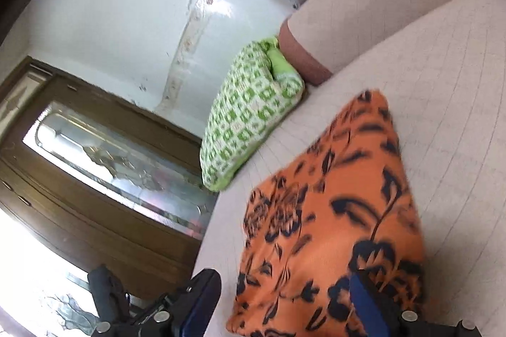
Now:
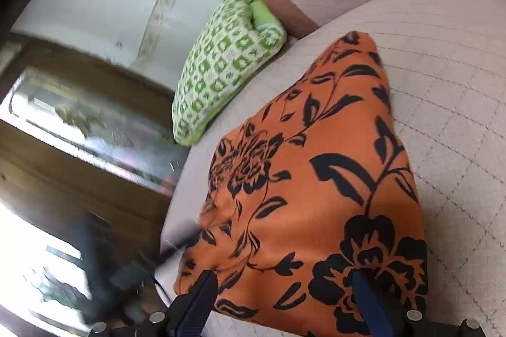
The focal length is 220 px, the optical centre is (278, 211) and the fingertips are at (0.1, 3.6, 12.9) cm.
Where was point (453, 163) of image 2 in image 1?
[454, 198]
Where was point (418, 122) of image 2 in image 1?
[425, 166]
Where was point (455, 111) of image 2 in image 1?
[455, 152]
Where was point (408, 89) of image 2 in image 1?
[416, 137]
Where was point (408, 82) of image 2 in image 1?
[415, 130]
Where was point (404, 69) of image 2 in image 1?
[412, 118]
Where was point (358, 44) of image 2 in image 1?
[370, 102]
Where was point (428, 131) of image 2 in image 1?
[433, 173]
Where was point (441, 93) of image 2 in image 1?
[443, 137]
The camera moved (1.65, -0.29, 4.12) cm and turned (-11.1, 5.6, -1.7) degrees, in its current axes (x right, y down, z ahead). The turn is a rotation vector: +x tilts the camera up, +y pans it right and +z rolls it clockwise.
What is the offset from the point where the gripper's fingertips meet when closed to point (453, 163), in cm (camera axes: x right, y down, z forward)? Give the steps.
Same point in image 1: (454, 198)
Lens distortion: too large to triangulate
Depth ≈ 11.8 cm
Right of the camera ≈ 12.5 cm
Down from the camera ≈ -3.5 cm
Offset = (right, down, depth) - fingertips = (12.5, -3.5, 11.8) - (0.1, 3.6, 12.9) = (12.4, -7.1, -1.1) cm
Is that point where the fingertips would close? no
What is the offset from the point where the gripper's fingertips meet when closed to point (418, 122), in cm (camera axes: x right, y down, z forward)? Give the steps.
Same point in image 1: (425, 166)
Lens distortion: too large to triangulate
Depth ≈ 14.9 cm
Right of the camera ≈ 12.0 cm
Down from the camera ≈ -7.7 cm
Offset = (right, down, depth) - fingertips = (12.0, -7.7, 14.9) - (0.1, 3.6, 12.9) = (11.9, -11.3, 2.0) cm
Is that point where the fingertips would close? no
